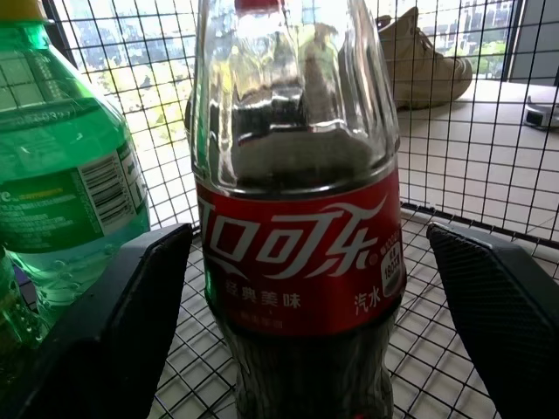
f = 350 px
Input: Next: depth of the surface at (443, 110) minus depth of the surface at (24, 217).
Output: I'd say 383 mm.
Input: How far does the camera sit from the surface at (261, 306)?
Output: That's 72 mm.
Input: The surface at (342, 312): less than 100 mm from camera? Return a boolean.
Output: True
Input: The surface at (545, 222) is how far from the camera?
Output: The camera is 234 mm from the surface at (545, 222).
Input: Say the depth of the surface at (4, 50).
Output: 104 mm, roughly.
Input: What's the distance to the surface at (48, 136) from the camera position?
Output: The camera is 113 mm from the surface at (48, 136).
Input: How far off is the surface at (24, 217) from the surface at (261, 306)?
Output: 93 mm
